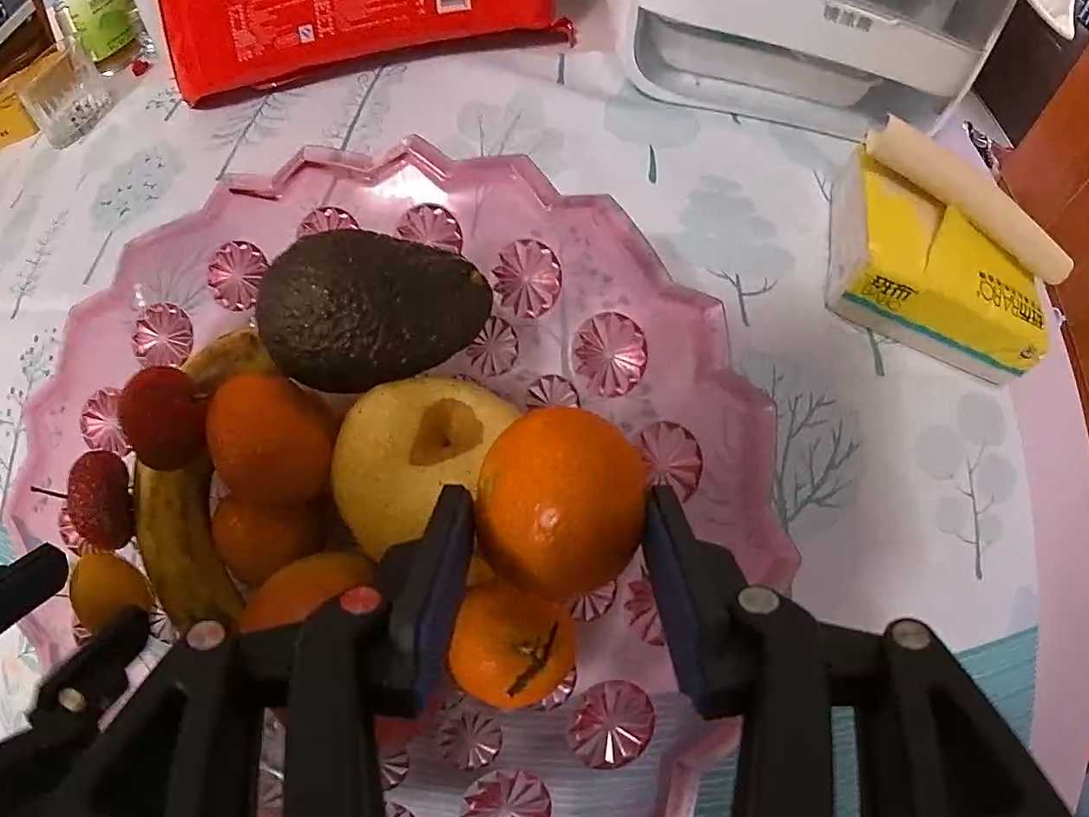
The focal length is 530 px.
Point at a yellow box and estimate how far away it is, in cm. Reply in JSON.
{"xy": [913, 274], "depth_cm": 20.6}
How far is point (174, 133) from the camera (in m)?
0.295
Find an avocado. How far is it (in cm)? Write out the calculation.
Position in the image: (354, 309)
Endpoints: (351, 393), (392, 237)
Span in pixels = sqrt((392 - 351)^2 + (393 - 237)^2) = 161 px
Real span: about 5.2 cm
Depth = focal length * real span / span in pixels = 530 * 5.2 / 161 = 17.1 cm
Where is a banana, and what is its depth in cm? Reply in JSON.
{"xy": [190, 580], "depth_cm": 13.7}
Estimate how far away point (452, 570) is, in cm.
8.9
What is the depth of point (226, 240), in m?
0.185
